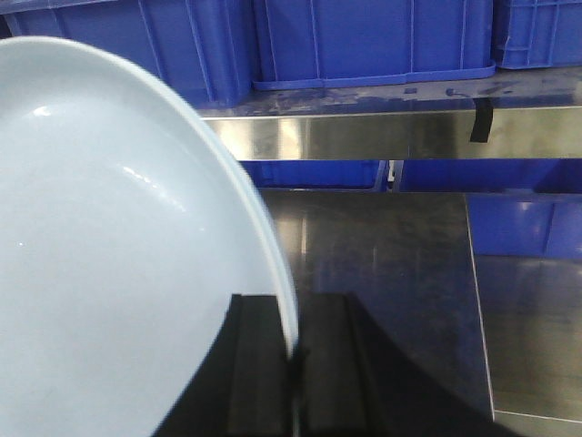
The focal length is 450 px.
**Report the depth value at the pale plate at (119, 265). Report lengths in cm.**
14.5 cm

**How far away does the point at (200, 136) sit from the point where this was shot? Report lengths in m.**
0.126 m

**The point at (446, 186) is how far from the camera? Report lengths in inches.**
47.0 in

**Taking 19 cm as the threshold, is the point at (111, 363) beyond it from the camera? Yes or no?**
No

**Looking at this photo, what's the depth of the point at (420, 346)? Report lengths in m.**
0.343 m

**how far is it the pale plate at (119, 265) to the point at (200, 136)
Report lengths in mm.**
52 mm

